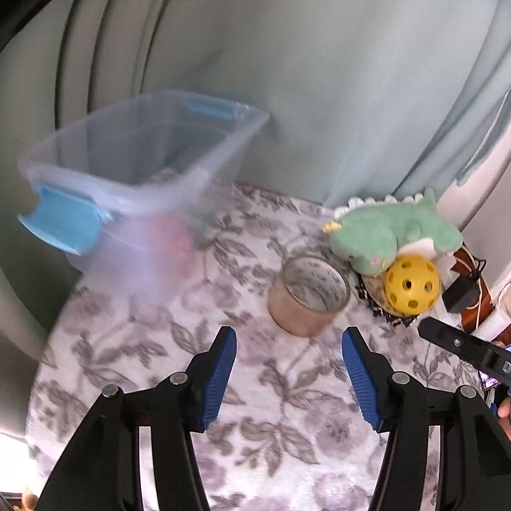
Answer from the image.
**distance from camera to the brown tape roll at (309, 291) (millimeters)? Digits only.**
320

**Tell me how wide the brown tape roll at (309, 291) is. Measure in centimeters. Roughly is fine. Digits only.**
7

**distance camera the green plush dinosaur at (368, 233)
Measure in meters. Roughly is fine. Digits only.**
0.32

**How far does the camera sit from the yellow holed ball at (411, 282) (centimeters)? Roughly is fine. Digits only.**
30

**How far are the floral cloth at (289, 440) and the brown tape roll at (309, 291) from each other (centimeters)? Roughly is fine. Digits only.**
19

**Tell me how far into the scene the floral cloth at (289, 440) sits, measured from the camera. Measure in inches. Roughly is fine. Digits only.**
7

